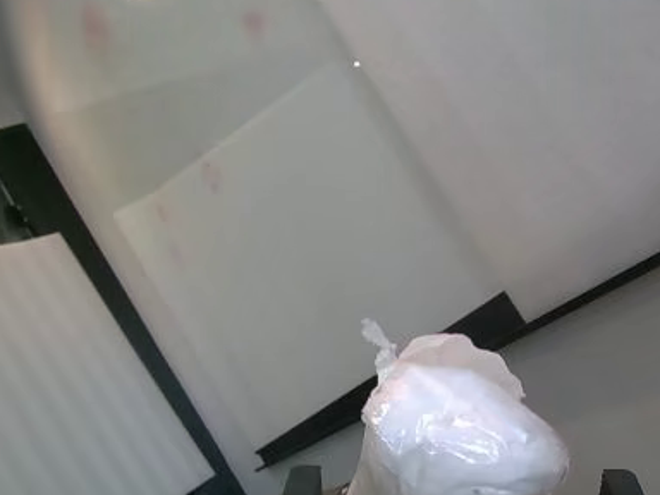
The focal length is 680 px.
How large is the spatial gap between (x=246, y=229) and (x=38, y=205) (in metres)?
1.319

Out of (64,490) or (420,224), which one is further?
(64,490)

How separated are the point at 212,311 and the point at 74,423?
679mm

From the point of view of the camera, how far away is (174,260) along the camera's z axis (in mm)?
1698

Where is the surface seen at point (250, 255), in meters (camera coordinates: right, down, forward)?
(-0.146, 0.017, 1.306)

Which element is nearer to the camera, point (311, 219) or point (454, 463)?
point (454, 463)

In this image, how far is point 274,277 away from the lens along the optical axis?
126.0 cm

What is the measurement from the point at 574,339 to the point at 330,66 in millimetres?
435

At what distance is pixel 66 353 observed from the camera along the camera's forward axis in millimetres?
2074

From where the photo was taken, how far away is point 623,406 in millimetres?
689

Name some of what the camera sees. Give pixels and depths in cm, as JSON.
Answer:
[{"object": "sandbag", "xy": [442, 468], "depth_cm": 13.5}]

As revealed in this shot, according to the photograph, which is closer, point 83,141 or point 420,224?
point 420,224

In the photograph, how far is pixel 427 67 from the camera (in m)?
0.706

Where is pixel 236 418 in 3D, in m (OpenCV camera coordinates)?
(-0.256, 0.474, 1.885)

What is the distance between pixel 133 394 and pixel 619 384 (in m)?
1.731

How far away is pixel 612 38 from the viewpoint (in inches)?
20.55

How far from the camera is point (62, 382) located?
203.1 centimetres

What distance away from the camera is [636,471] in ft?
2.330
